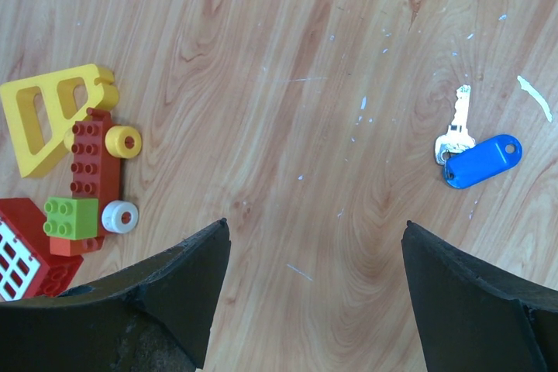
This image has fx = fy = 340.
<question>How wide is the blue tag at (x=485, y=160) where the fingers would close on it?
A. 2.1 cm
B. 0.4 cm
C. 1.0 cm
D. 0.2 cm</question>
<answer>A</answer>
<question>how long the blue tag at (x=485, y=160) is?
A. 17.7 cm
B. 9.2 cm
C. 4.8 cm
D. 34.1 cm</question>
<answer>C</answer>
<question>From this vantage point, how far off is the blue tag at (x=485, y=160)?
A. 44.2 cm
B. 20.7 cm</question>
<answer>B</answer>
